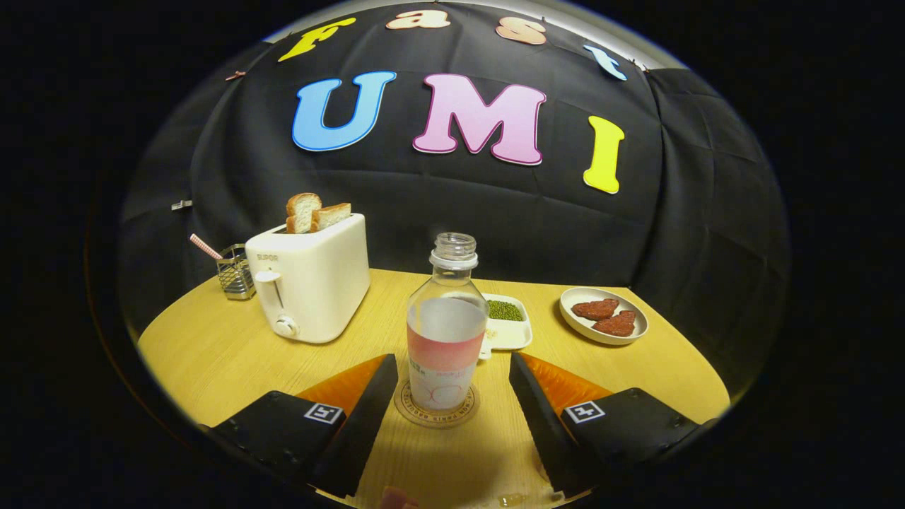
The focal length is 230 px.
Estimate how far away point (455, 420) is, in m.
0.179
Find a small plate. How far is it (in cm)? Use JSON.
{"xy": [582, 294], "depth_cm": 46.2}
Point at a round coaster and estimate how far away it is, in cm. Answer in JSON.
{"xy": [428, 418], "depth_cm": 18.0}
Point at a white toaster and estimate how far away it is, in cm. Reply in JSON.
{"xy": [309, 266], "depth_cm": 21.5}
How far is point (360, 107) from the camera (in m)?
0.425
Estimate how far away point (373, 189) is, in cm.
52.8
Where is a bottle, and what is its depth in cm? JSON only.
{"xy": [447, 308], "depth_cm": 13.3}
